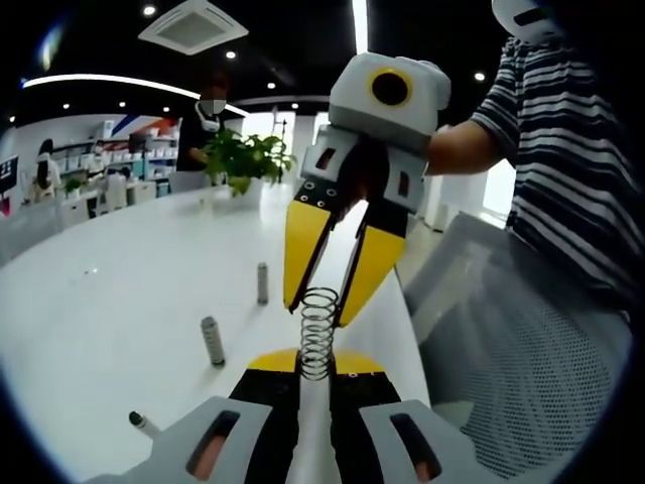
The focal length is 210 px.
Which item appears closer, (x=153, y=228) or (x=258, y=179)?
(x=153, y=228)

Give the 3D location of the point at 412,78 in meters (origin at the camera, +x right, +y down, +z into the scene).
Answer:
(0.059, -0.108, 0.092)

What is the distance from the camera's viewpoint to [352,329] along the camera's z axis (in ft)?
0.824

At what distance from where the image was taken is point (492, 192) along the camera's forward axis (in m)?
2.824

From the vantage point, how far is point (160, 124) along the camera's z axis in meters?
3.181

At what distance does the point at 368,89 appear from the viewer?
0.350 feet

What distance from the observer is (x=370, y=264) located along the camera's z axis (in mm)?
93

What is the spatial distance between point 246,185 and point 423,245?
10.273 ft

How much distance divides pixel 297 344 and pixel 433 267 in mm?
247

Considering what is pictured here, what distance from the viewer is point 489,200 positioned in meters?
2.895

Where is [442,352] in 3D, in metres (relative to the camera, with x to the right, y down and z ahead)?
(0.175, 0.144, 0.240)

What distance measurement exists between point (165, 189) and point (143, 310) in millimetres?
4212

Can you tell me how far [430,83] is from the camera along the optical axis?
0.092 metres

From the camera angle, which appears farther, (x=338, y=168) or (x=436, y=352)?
(x=436, y=352)

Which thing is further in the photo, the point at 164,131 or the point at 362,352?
the point at 164,131

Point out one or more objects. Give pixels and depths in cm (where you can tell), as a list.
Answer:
- small steel spring [319,334]
- bare pin [263,283]: 27.1 cm

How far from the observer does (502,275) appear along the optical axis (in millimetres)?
198

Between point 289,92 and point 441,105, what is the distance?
506.2 cm
